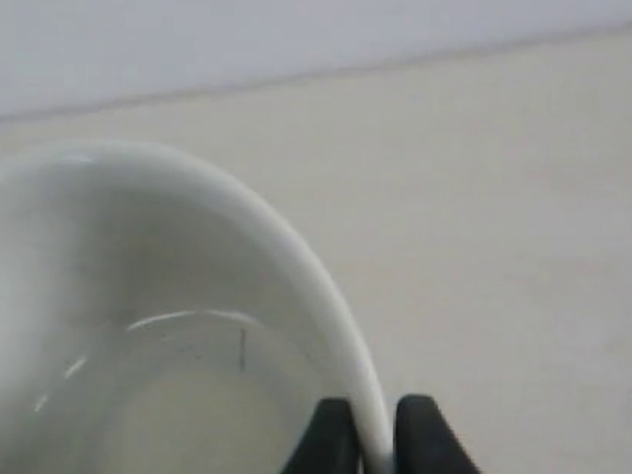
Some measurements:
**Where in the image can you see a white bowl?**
(x=107, y=389)

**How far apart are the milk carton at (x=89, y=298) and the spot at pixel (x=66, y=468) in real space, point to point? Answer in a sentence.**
I can't tell, because I don't see any milk carton.

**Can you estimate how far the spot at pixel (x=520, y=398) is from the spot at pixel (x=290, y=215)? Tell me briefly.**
Looks like 12.4 centimeters.

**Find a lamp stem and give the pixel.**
The camera can't see the lamp stem from here.

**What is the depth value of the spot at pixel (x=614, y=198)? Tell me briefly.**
Approximately 24.9 centimeters.

